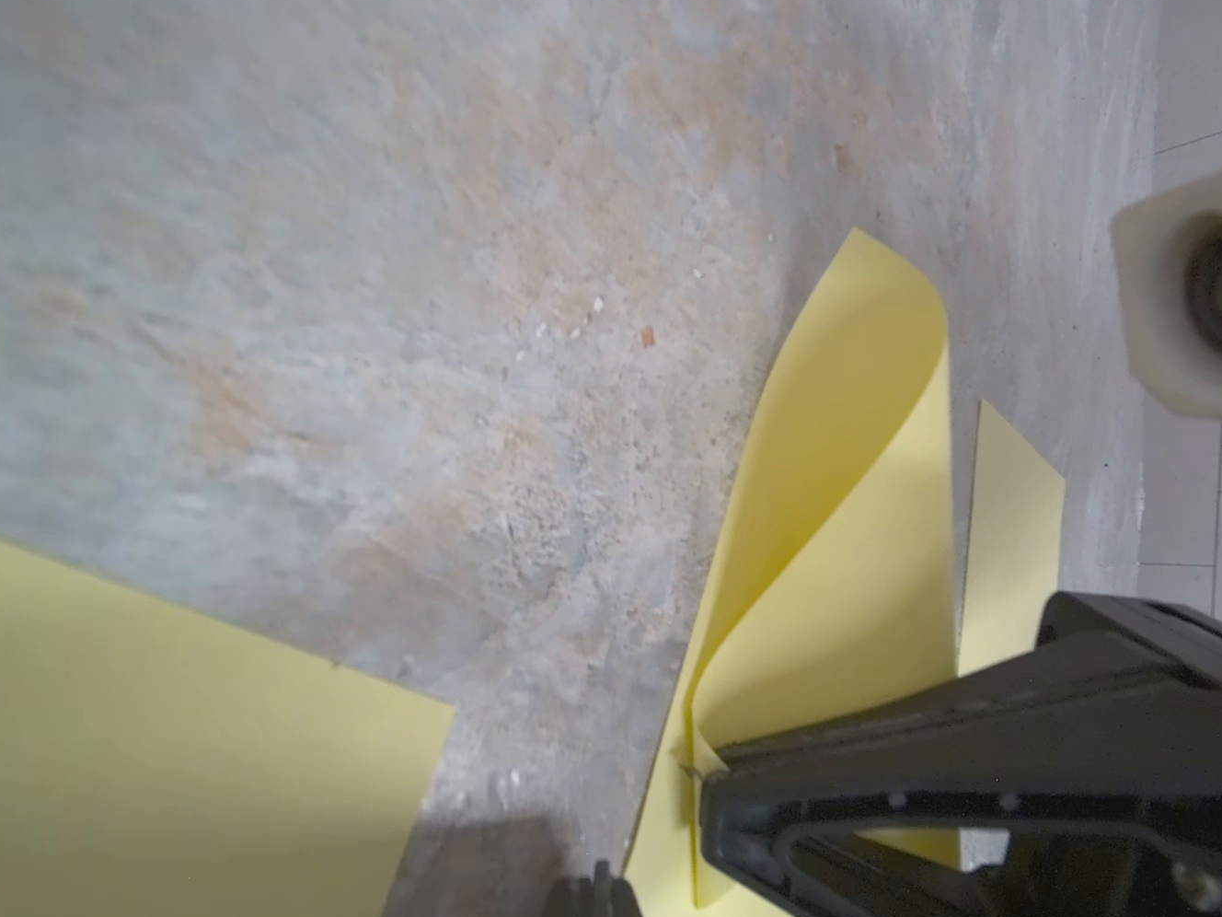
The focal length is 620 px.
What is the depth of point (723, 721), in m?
0.11
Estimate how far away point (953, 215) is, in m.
0.19
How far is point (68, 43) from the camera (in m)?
0.05
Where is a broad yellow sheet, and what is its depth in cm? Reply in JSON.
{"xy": [80, 806], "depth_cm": 5.4}
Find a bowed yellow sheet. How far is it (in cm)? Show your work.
Location: (822, 632)
Endpoints: (686, 657), (955, 651)
Apparent size = sqrt((955 - 686)**2 + (657 - 651)**2) = 269 px
Actual size ~ 5.2 cm
Depth = focal length * actual size / apparent size = 620 * 5.2 / 269 = 12.0 cm
